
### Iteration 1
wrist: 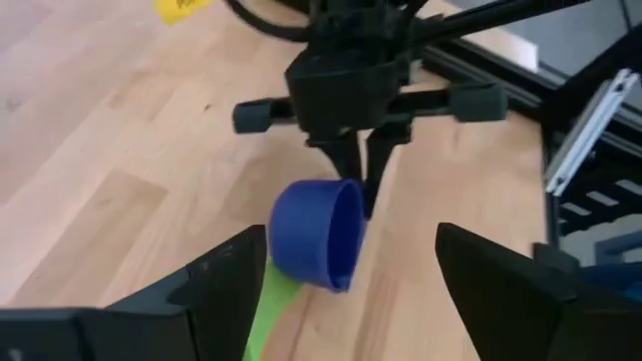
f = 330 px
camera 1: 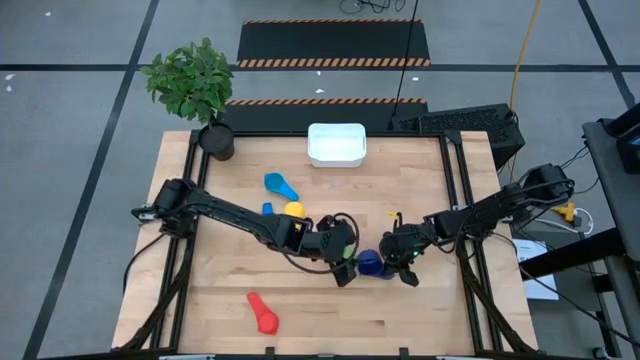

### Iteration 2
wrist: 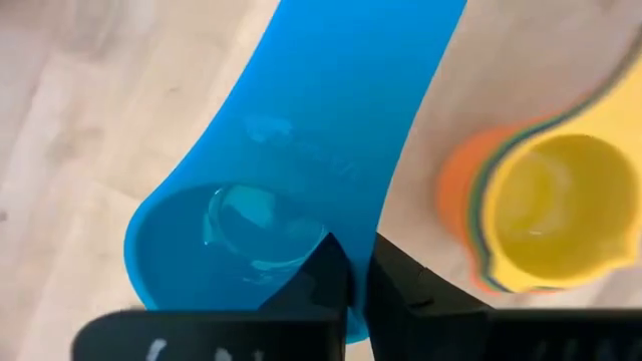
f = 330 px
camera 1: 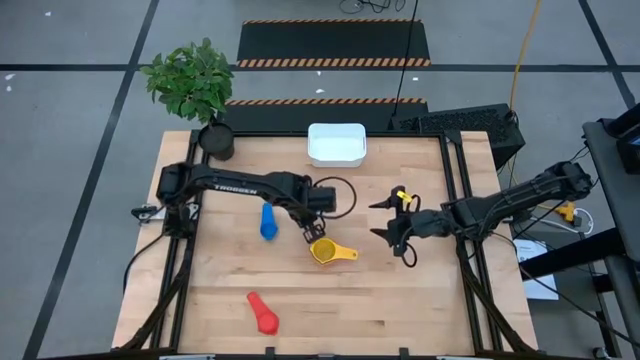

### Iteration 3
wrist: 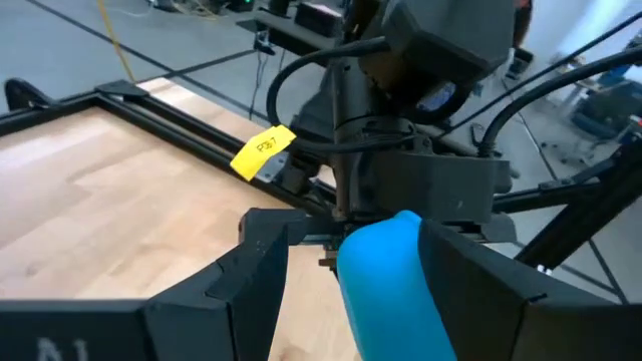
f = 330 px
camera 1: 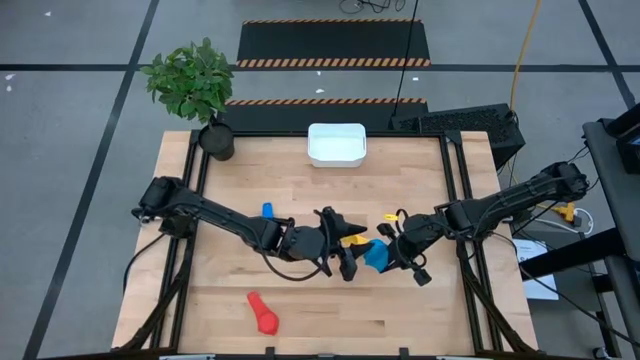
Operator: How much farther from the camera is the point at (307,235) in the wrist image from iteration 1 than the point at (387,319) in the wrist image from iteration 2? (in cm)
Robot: 12.9 centimeters
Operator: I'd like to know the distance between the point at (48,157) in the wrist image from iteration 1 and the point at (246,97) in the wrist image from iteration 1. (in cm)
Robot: 17.3 centimeters
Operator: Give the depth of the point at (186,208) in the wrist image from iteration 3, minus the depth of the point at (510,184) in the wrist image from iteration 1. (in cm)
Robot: 6.6 centimeters
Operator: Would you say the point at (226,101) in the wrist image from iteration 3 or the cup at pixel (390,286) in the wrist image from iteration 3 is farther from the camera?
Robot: the point at (226,101) in the wrist image from iteration 3
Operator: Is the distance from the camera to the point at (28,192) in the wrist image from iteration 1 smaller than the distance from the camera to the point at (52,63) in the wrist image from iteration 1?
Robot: yes
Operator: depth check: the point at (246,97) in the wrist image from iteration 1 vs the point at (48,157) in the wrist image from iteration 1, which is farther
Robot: the point at (246,97) in the wrist image from iteration 1
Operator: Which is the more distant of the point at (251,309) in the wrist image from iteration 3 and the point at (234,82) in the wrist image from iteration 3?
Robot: the point at (234,82) in the wrist image from iteration 3
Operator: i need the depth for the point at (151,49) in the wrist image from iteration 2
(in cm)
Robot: 18.3 centimeters
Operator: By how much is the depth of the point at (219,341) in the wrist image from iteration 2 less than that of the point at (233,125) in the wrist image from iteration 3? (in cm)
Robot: 59.0 centimeters
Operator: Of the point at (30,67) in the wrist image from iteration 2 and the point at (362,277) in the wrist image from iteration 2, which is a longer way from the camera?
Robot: the point at (30,67) in the wrist image from iteration 2
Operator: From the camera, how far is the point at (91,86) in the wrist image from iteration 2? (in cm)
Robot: 18.6 centimeters
